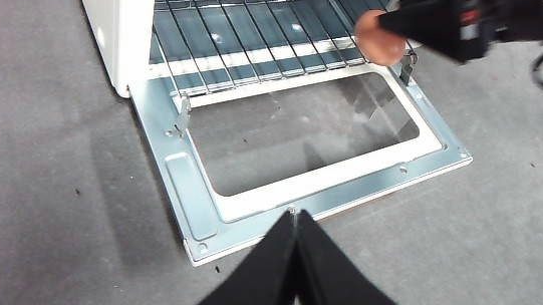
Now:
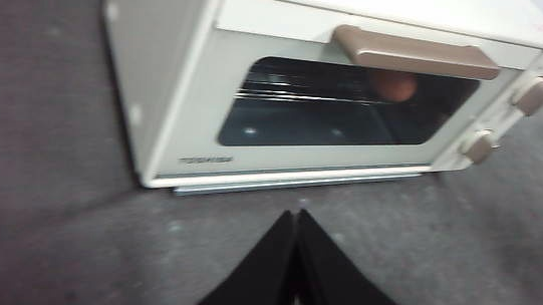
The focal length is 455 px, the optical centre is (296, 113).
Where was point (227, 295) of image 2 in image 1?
on the gripper
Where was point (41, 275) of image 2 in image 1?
[52, 178]
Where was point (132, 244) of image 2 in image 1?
[123, 146]
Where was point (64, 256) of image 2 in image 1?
[68, 162]
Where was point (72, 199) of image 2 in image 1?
[66, 117]
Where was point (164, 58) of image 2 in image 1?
out of view
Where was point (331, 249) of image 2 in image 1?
on the gripper
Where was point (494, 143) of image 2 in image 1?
hidden
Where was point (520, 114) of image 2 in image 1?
out of view
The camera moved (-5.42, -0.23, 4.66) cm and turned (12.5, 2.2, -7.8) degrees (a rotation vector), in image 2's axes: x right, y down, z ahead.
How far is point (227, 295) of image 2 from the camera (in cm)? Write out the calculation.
In image 1: it moves with the camera, so can't triangulate
Depth by eye ~ 8.1 cm
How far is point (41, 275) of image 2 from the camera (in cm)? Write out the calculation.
In image 1: (52, 178)
Lens distortion: small
Without the rotation = (52, 178) rotated by (-12.5, -2.2, 7.8) degrees = (2, 248)
Disparity in x = 2 - 41 = -39 px
Pixels from centre = 2 - 296 = -294 px
Depth = (focal length * move right - pixels from centre * move ahead) / disparity = (455 * (-5.42) - (-294) * 4.66) / (-39) = (-2466.1 - (-1370.04)) / (-39) = -1096.06 / (-39) = 28.1 cm
